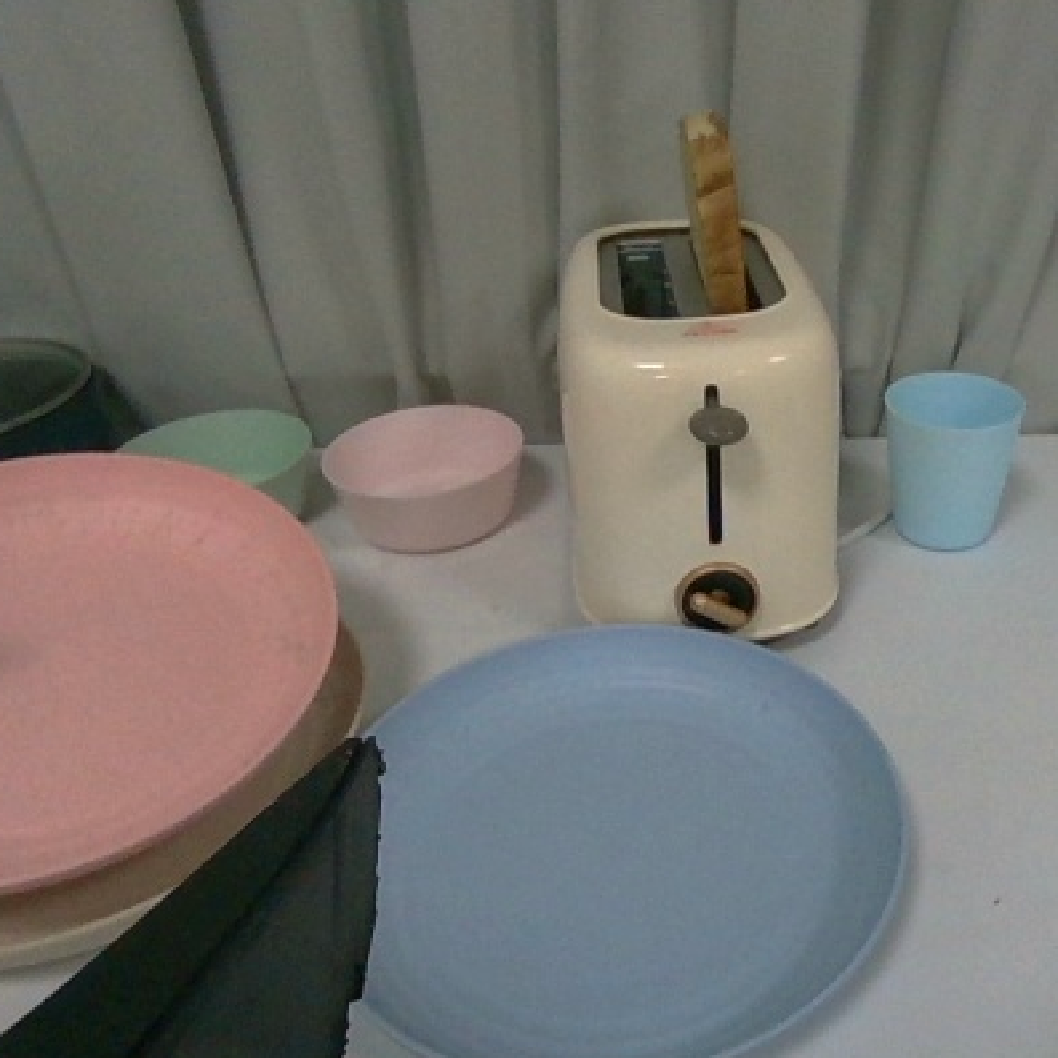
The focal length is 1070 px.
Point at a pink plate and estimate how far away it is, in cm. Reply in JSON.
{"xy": [83, 638], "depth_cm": 47.0}
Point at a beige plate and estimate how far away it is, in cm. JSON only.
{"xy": [11, 931], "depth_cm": 38.1}
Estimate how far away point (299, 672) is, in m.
0.458
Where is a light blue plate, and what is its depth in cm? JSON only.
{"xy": [640, 859], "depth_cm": 41.1}
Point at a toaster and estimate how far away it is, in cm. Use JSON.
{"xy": [699, 414], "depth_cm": 44.6}
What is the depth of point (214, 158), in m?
0.612
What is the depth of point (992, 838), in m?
0.424
